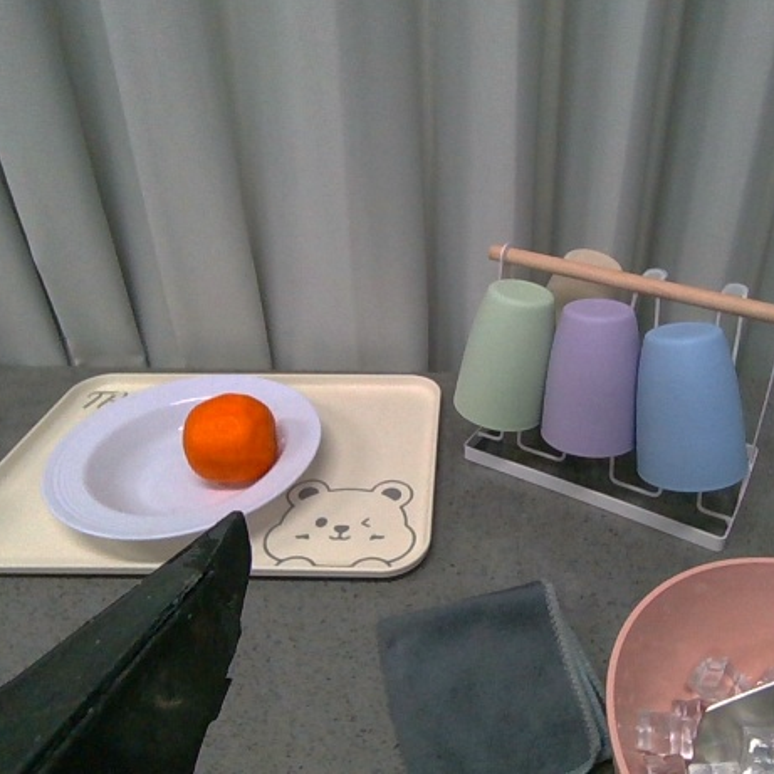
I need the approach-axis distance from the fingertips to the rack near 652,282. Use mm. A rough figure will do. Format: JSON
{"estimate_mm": 403}
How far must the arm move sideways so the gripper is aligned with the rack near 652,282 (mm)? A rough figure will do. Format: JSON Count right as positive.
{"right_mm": 139}
